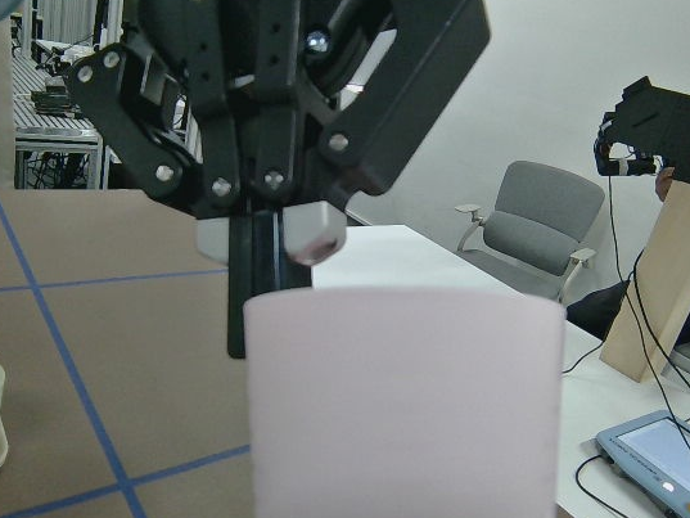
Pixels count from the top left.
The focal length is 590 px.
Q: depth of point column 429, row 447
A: Close to 12.1 cm.
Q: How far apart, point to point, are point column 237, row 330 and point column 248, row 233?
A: The distance is about 3.1 cm.
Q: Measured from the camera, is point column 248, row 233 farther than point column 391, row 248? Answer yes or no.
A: No.
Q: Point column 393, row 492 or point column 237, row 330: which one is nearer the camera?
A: The nearer one is point column 393, row 492.
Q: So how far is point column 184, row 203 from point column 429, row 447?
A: My estimate is 13.2 cm.
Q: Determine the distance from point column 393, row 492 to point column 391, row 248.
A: Looks like 148.6 cm.
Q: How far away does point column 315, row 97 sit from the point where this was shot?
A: 19.5 cm, roughly.
